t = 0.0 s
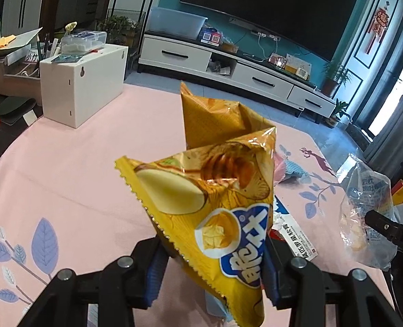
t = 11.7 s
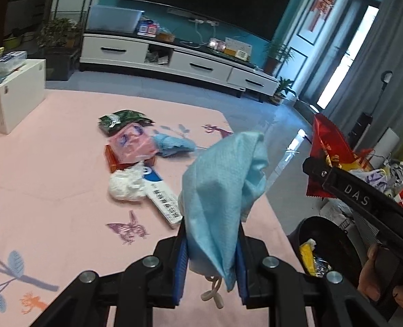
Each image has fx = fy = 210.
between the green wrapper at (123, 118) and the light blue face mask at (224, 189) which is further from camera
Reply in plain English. I'd go with the green wrapper.
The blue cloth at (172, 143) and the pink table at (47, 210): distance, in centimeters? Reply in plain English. Approximately 26 cm.
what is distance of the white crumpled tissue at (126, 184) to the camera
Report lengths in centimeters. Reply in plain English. Approximately 30 cm.
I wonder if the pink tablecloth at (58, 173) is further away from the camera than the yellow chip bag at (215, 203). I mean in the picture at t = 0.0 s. Yes
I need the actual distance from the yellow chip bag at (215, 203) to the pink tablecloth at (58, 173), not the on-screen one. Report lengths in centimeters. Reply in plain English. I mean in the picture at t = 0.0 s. Best guess: 27 cm.
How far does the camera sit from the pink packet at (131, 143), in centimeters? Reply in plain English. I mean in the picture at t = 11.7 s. It's about 33 cm away.
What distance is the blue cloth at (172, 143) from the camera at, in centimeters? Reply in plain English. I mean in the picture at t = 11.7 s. Estimated at 41 cm.
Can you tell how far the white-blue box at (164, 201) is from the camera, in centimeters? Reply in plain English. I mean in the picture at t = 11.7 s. It's 32 cm away.
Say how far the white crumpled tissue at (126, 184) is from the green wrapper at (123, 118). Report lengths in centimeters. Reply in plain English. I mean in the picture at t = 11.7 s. About 19 cm apart.
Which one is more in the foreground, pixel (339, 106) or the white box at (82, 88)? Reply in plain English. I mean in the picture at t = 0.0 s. The closer one is the white box at (82, 88).
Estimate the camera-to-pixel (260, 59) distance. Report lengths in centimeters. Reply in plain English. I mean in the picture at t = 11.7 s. I'd say 215 cm.
